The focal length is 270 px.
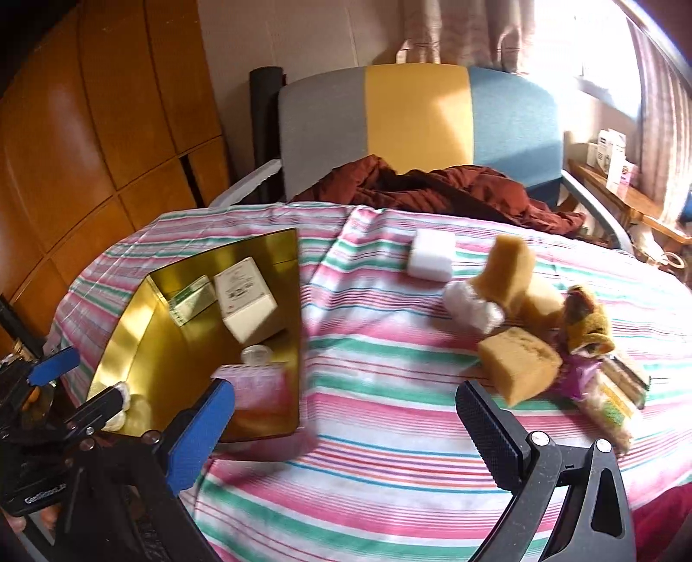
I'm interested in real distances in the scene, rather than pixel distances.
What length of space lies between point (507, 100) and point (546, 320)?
2.919 ft

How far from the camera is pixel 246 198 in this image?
904 mm

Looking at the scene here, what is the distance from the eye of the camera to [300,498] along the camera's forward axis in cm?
16.2

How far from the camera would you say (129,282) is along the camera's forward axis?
0.456 metres

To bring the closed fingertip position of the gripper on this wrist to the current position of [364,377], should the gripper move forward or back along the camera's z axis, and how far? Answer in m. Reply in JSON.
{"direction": "forward", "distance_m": 0.108}

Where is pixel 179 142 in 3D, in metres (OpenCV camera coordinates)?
(-0.797, -0.773, 0.924)

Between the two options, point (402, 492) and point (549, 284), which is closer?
point (402, 492)

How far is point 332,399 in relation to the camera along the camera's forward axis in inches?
8.85

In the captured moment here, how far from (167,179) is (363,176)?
0.963 m

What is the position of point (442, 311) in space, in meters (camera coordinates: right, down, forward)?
(0.109, 0.010, 0.285)

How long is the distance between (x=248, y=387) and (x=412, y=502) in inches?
6.19

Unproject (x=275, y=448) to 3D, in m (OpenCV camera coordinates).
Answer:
(-0.050, 0.104, 0.165)

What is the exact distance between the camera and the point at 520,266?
0.728ft

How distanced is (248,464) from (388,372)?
0.498ft

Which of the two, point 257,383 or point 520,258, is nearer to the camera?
point 257,383

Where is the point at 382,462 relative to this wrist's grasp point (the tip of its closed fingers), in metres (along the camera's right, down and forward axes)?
(0.028, 0.087, 0.049)

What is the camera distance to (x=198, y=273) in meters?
0.374

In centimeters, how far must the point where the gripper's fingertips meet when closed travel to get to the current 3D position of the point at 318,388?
11.5

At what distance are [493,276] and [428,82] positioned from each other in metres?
0.868

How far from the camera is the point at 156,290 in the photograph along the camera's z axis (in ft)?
1.209

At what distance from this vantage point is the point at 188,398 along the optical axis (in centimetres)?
24.0

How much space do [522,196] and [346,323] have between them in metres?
0.515

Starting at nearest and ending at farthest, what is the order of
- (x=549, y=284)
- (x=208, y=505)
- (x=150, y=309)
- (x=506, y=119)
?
1. (x=208, y=505)
2. (x=549, y=284)
3. (x=150, y=309)
4. (x=506, y=119)

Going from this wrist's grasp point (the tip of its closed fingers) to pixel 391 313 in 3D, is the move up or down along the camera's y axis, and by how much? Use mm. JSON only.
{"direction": "up", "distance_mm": 25}

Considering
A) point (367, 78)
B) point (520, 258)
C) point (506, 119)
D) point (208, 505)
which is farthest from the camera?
point (367, 78)

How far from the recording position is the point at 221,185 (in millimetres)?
1259

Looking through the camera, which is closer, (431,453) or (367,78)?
(431,453)
